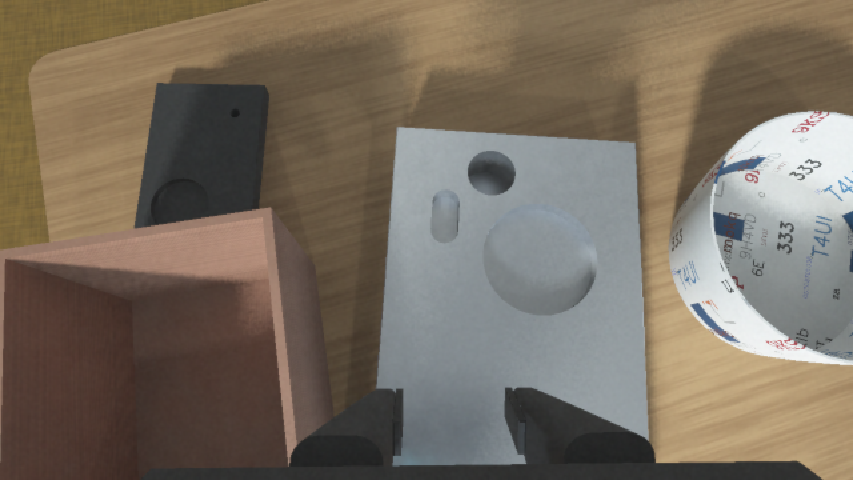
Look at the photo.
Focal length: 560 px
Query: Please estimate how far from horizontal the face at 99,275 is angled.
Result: 90 deg.
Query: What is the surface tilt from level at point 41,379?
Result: 90 deg.
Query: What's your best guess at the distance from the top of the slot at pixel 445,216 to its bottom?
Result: 1.0 centimeters.
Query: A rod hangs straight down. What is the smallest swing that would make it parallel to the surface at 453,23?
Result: 90 deg.
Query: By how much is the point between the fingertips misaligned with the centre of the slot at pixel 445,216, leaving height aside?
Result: 8.1 centimeters.
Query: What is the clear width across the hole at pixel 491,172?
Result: 2.3 centimeters.
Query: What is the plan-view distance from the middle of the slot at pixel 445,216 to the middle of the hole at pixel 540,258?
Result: 4.7 centimeters.
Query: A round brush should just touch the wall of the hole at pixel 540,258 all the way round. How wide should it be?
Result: 5.2 centimeters.
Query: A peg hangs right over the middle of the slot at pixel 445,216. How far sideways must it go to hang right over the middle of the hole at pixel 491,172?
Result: 3.1 centimeters.
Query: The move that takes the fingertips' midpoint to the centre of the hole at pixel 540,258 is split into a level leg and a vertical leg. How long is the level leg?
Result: 7.6 centimeters.
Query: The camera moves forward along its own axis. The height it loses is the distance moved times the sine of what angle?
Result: 74 deg.
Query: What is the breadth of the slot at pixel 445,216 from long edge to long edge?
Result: 1.3 centimeters.
